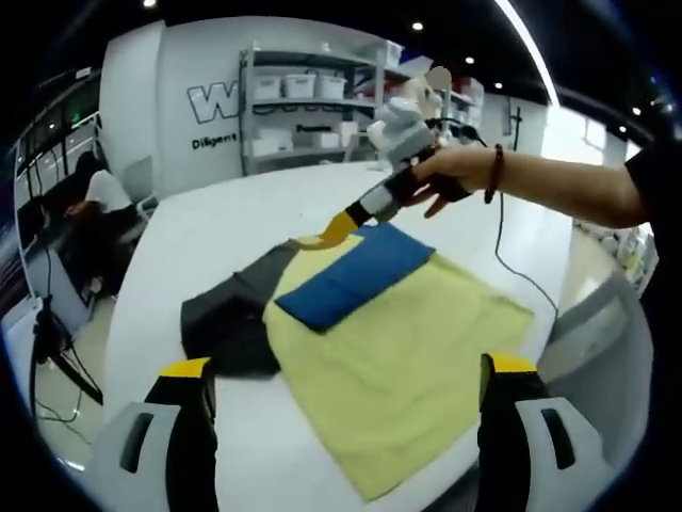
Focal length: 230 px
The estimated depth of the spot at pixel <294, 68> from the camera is 79.6 inches.
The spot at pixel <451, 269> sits 15.6 inches from the camera.
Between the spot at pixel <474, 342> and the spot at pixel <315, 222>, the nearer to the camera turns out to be the spot at pixel <474, 342>.
